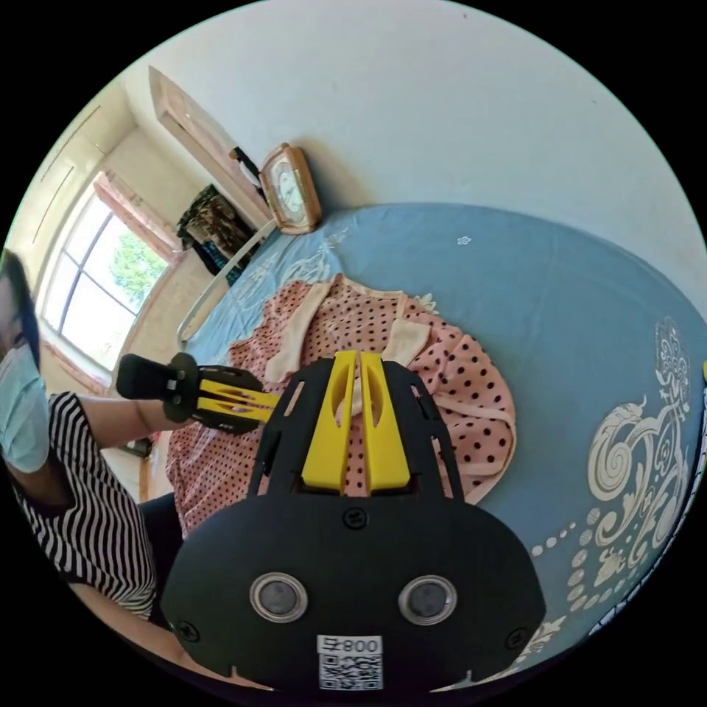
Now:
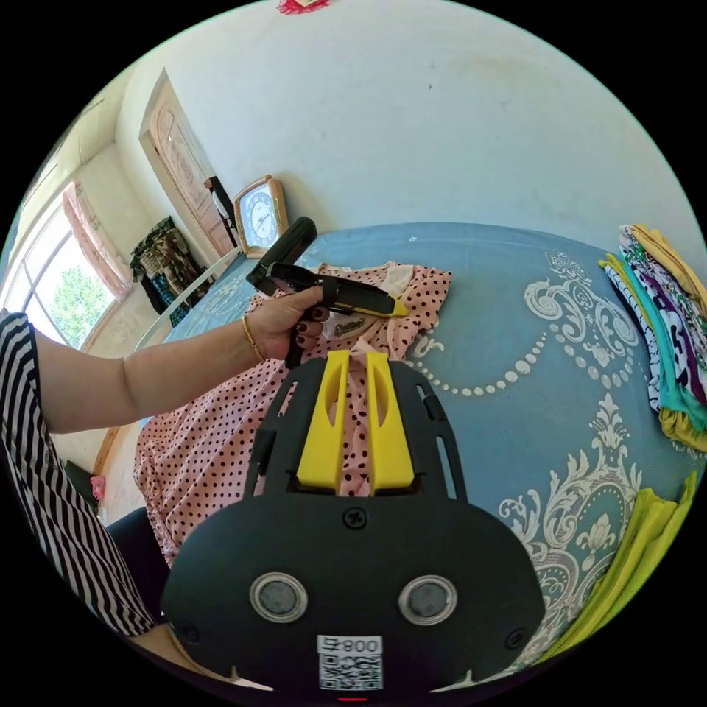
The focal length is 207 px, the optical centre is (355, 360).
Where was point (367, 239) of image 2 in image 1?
[403, 230]
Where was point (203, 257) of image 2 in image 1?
[251, 221]
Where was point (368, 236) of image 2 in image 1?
[406, 224]
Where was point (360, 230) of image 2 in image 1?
[400, 209]
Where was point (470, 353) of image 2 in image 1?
hidden
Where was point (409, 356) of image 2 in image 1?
hidden
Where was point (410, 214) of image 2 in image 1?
[467, 192]
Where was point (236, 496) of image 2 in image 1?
hidden
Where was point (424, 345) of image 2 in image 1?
hidden
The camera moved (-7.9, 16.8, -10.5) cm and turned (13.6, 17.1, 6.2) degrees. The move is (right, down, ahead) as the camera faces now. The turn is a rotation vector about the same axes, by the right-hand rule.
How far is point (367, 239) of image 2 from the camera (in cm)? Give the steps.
Match in image 1: (403, 230)
Lens distortion: too large to triangulate
Estimated depth ≈ 51.8 cm
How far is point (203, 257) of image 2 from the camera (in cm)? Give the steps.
Match in image 1: (251, 221)
Lens distortion: too large to triangulate
Estimated depth ≈ 144.9 cm
